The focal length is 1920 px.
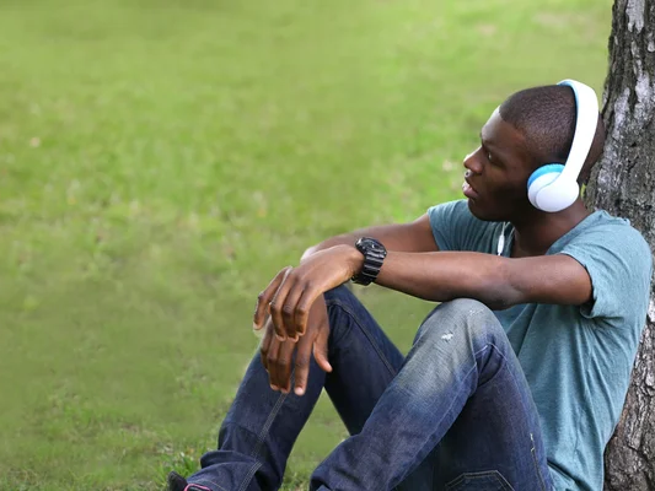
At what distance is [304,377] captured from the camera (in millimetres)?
5632

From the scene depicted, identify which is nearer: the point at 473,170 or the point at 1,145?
the point at 473,170

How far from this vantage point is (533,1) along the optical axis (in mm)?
22580

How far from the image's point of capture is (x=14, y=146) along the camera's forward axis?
1752cm

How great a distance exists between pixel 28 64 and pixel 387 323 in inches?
413

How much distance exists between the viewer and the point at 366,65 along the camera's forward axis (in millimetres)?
20909

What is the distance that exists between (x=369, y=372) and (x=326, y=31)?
16.6 metres

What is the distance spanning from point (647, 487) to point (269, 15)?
17435mm

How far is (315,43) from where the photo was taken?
865 inches

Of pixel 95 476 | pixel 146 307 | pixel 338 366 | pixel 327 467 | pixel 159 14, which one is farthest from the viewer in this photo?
pixel 159 14

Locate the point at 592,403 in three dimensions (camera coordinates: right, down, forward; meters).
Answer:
(0.78, 0.47, 5.65)

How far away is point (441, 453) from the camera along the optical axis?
557cm

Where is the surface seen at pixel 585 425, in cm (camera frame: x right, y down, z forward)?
(77, 53, 568)

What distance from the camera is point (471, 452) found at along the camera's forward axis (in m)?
5.35

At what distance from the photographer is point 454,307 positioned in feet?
17.1

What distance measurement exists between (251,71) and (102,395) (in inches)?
436

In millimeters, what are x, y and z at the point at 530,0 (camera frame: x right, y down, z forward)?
(2404, -2906, 22693)

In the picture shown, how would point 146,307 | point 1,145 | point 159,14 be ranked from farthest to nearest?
point 159,14 → point 1,145 → point 146,307

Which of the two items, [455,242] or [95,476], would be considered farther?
[95,476]

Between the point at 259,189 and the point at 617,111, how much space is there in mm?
9793

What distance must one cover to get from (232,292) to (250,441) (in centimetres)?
715

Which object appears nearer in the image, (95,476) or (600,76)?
(95,476)

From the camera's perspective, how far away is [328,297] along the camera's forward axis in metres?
6.07
